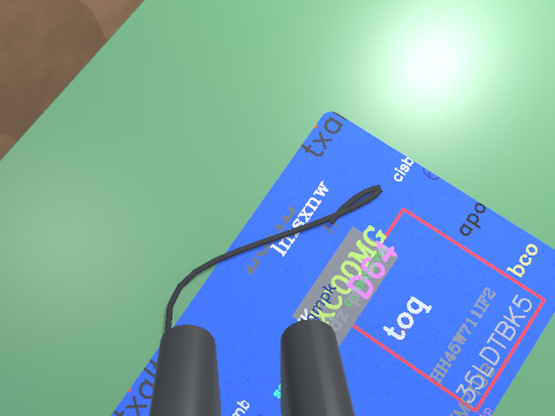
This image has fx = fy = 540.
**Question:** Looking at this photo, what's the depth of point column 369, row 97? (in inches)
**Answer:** Seen from the camera, point column 369, row 97 lies at a depth of 16.3 inches.

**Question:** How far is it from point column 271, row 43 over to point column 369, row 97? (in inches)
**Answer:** Point column 271, row 43 and point column 369, row 97 sit about 3.5 inches from each other.

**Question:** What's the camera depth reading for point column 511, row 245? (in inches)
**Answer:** The camera is separated from point column 511, row 245 by 15.5 inches.

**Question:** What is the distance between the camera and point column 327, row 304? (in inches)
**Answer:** The distance between the lens and point column 327, row 304 is 15.2 inches.

